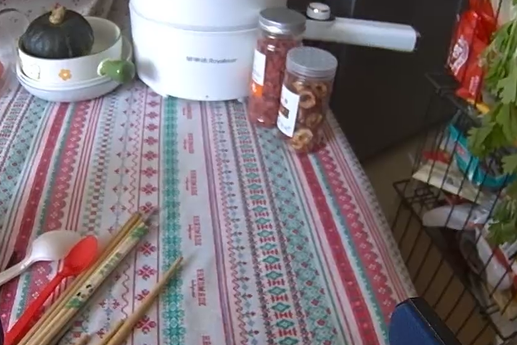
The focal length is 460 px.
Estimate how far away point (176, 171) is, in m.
0.528
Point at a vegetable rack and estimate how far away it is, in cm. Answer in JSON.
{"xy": [496, 296], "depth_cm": 48.1}
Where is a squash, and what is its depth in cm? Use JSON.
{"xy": [58, 34], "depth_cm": 59.1}
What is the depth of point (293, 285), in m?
0.403
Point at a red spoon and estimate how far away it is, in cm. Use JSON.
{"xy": [82, 255], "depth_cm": 41.5}
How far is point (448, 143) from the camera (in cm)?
62.1
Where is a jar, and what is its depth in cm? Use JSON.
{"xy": [305, 95], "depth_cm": 51.4}
